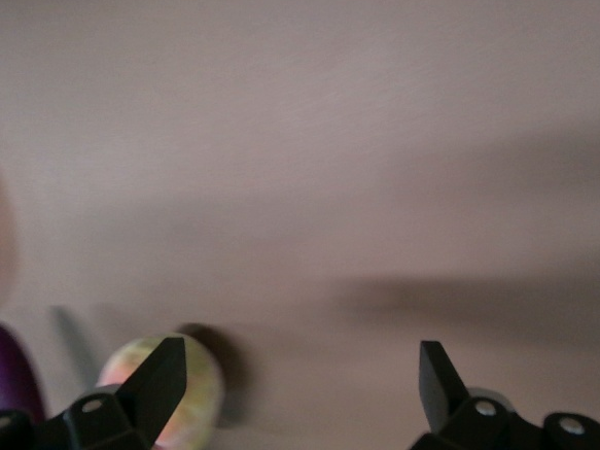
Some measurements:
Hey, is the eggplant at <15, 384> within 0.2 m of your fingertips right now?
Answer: no
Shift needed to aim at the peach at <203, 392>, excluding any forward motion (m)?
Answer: left 0.065 m, down 0.059 m
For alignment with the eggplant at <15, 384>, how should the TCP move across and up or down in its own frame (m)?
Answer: left 0.224 m, down 0.089 m
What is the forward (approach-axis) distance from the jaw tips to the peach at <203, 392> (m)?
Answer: about 0.064 m
